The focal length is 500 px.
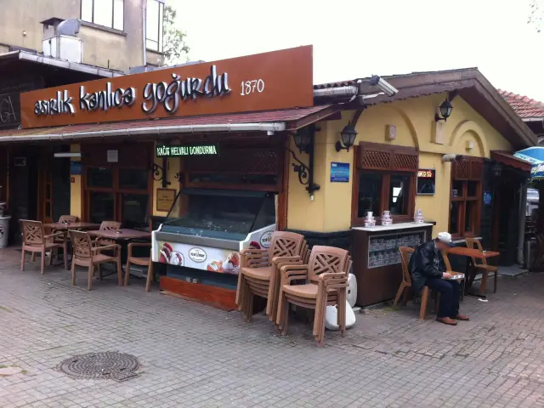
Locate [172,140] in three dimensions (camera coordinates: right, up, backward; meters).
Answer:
(-1.69, 1.08, -8.48)

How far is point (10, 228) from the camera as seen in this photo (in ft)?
41.8

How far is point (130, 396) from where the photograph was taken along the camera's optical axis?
4258mm

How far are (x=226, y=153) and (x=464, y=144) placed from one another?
5.10 meters

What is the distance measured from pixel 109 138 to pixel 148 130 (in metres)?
1.48

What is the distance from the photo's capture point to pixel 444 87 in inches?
313

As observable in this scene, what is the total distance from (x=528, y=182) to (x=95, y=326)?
959cm

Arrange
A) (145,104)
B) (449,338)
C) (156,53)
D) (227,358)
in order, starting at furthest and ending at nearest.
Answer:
(156,53)
(145,104)
(449,338)
(227,358)

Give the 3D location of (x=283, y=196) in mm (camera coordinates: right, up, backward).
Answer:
(169, 106, -7316)

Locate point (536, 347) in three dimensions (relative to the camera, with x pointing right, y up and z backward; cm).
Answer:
(319, -173, -599)

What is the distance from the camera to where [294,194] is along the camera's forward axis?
726 centimetres

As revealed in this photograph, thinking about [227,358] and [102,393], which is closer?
[102,393]

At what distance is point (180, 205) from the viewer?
827cm

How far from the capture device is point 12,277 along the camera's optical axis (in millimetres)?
8781

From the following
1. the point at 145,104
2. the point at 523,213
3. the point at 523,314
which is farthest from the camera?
the point at 523,213

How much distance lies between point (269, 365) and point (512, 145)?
9.05m

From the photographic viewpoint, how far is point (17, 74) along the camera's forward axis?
12273 millimetres

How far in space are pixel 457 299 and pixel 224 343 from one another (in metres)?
3.45

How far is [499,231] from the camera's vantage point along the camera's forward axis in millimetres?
11516

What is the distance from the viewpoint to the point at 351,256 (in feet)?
24.2

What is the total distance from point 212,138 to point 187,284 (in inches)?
87.6

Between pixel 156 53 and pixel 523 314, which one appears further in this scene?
pixel 156 53

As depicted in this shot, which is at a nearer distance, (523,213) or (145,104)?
(145,104)
